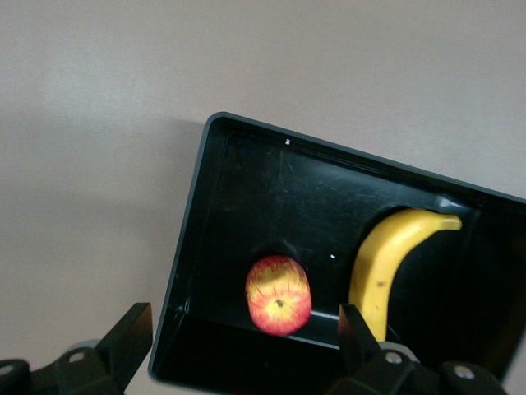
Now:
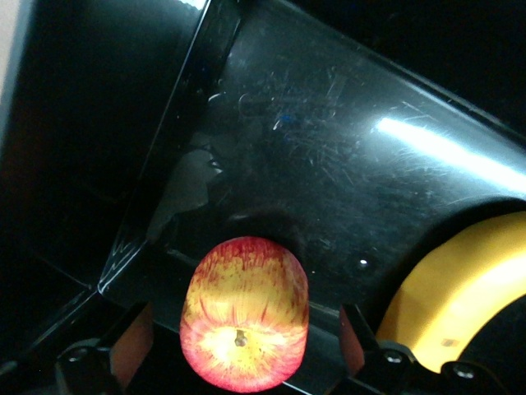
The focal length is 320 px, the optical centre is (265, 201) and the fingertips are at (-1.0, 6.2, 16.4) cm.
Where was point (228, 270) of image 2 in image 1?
[265, 273]
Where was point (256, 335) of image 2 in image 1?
[287, 300]
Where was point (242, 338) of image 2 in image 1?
[280, 303]
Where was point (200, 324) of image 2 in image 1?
[260, 300]
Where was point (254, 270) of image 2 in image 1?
[278, 269]
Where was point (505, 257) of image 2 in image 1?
[398, 230]
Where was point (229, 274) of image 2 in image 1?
[266, 275]
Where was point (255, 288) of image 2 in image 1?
[281, 277]
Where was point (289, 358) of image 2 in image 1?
[305, 307]
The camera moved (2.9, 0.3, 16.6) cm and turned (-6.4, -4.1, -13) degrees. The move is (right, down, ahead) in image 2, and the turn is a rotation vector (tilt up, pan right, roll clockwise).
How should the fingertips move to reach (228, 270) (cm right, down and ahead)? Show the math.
Match in image 1: (265, 273)
Lens distortion: small
With the camera's turn undone = (265, 273) rotated by (6.4, 4.1, 13) degrees = (276, 237)
Disparity in x = 276 - 228 = 48 px
Pixels from centre = 276 - 265 = 11 px
Depth = (focal length × move right - pixels from centre × move ahead) / disparity = (320 × 2.9 - 11 × 16.6) / 48 = (928 - 182.6) / 48 = 745.4 / 48 = 15.5 cm
Right of the camera = (x - centre x) × depth / focal length = (228 - 265) × 15.5 / 320 = -1.8 cm
Down from the camera = (y - centre y) × depth / focal length = (270 - 201) × 15.5 / 320 = 3.3 cm
Offset = (right, down, depth) - fingertips = (-1.8, 3.3, 15.5) - (-1.0, 6.2, 16.4) = (-0.8, -2.9, -0.9) cm
Is that point where the fingertips would close? no
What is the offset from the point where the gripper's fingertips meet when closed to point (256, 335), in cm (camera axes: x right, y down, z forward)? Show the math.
Match in image 1: (287, 300)
Lens distortion: small
With the camera's turn undone = (287, 300) rotated by (6.4, 4.1, 13) degrees = (291, 268)
Disparity in y = 268 - 335 = -67 px
Pixels from centre = 268 - 201 = 67 px
Depth = (focal length × move down - pixels from centre × move ahead) / disparity = (320 × 0.3 - 67 × 16.6) / (-67) = (96 - 1112.2) / (-67) = -1016.2 / (-67) = 15.2 cm
Right of the camera = (x - centre x) × depth / focal length = (256 - 265) × 15.2 / 320 = -0.4 cm
Down from the camera = (y - centre y) × depth / focal length = (335 - 201) × 15.2 / 320 = 6.4 cm
Offset = (right, down, depth) - fingertips = (-0.4, 6.4, 15.2) - (-1.0, 6.2, 16.4) = (0.6, 0.2, -1.2) cm
Is that point where the fingertips would close? yes
